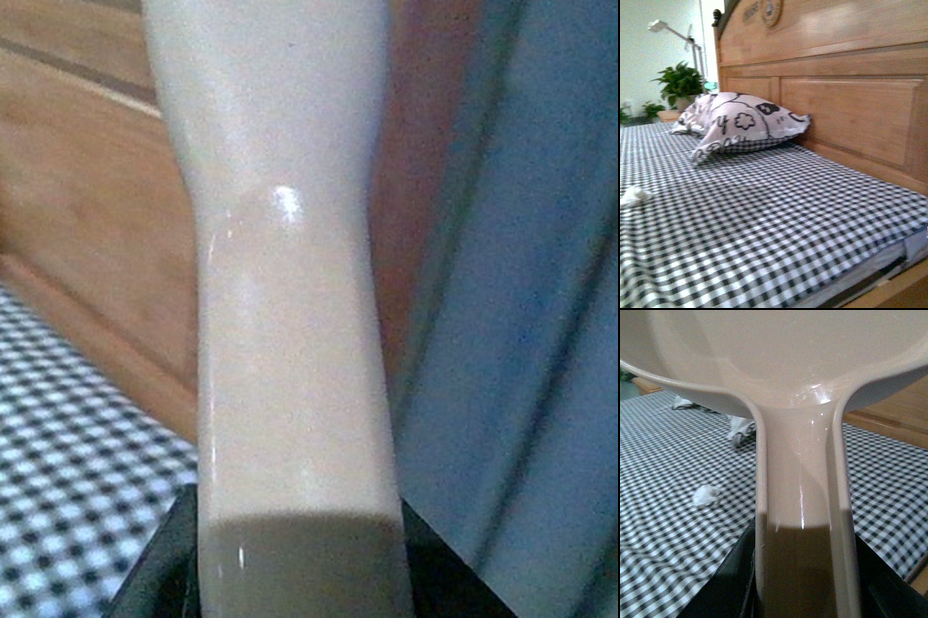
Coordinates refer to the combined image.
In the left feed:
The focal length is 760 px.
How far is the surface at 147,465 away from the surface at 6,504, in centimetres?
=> 11 cm
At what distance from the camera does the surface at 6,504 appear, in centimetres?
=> 51 cm
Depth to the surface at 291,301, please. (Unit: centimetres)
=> 9 cm
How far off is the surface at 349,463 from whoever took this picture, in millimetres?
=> 81 mm
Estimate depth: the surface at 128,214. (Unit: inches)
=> 25 in
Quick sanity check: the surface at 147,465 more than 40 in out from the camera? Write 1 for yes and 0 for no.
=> 0
